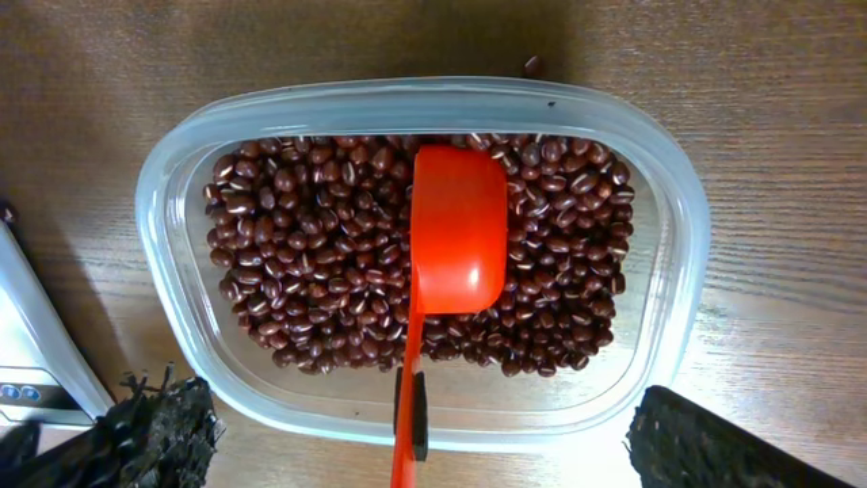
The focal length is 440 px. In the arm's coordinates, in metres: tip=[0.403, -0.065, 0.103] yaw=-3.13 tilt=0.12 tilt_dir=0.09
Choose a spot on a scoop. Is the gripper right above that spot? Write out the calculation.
Scoop: at (458, 180)
Where the gripper would land: (447, 293)
Offset right in the picture ≈ 0.001 m
Offset up in the picture ≈ 0.033 m
Picture right, in the arm's axes = (cos(yaw), sin(yaw)) = (cos(-3.13), sin(-3.13)) = (-1.000, -0.012)
Picture up, in the arm's axes = (-sin(yaw), cos(yaw)) = (0.012, -1.000)
Move = offset right × picture right + offset up × picture up = 0.001 × (-1.000, -0.012) + 0.033 × (0.012, -1.000) = (-0.001, -0.033) m
New position = tip + move = (0.403, -0.065) + (-0.001, -0.033) = (0.402, -0.098) m
Length of the move = √((-0.001)² + (-0.033)²) = 0.033 m
Lined up (within 0.02 m)? 0.033 ≥ 0.02, so no
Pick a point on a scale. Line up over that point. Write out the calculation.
Scale: at (52, 392)
Where the gripper would land: (447, 293)
Offset right in the picture ≈ -0.239 m
Offset up in the picture ≈ -0.119 m
Picture right, in the arm's axes = (cos(yaw), sin(yaw)) = (cos(-3.13), sin(-3.13)) = (-1.000, -0.012)
Picture up, in the arm's axes = (-sin(yaw), cos(yaw)) = (0.012, -1.000)
Move = offset right × picture right + offset up × picture up = -0.239 × (-1.000, -0.012) + (-0.119) × (0.012, -1.000) = (0.238, 0.122) m
New position = tip + move = (0.403, -0.065) + (0.238, 0.122) = (0.641, 0.057) m
Length of the move = √(0.238² + 0.122²) = 0.267 m
Lined up already (within 0.02 m)? 0.267 ≥ 0.02, so no
